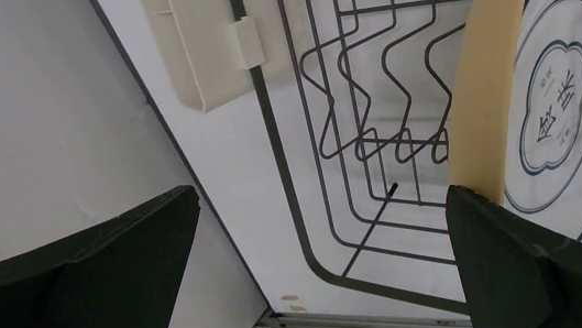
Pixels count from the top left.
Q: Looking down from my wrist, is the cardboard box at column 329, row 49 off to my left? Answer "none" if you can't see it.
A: none
